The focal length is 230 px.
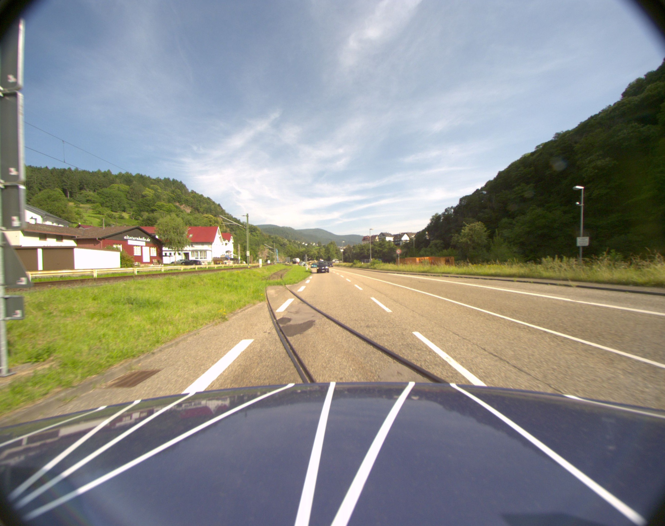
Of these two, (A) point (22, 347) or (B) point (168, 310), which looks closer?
(A) point (22, 347)

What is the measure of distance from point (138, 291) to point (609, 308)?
1553 centimetres

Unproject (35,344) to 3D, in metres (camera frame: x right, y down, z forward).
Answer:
(-5.53, 1.46, 4.33)

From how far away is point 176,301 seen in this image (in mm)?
8452

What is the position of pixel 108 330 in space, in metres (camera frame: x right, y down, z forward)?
(-5.06, 1.45, 5.25)

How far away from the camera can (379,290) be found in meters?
12.7

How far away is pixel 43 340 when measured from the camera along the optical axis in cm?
443

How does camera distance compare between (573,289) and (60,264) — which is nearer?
(573,289)

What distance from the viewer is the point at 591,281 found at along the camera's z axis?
10.6 metres

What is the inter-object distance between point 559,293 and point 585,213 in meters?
103

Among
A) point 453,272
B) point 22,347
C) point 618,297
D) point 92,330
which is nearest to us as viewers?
point 22,347

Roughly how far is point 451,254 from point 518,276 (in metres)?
38.7

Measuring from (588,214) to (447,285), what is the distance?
100 m

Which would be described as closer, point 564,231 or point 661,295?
point 661,295

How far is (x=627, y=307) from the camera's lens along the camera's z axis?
6627mm

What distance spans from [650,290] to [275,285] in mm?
18930

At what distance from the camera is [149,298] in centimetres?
803

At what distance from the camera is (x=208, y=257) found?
64573 millimetres

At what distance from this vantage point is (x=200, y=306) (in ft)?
26.3

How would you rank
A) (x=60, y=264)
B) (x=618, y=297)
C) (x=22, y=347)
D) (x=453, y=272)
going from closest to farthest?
(x=22, y=347) → (x=618, y=297) → (x=453, y=272) → (x=60, y=264)

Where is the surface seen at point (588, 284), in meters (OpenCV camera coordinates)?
(11.52, 0.86, 10.57)

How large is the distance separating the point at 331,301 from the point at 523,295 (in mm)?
7588

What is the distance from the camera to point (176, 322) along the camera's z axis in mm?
6152
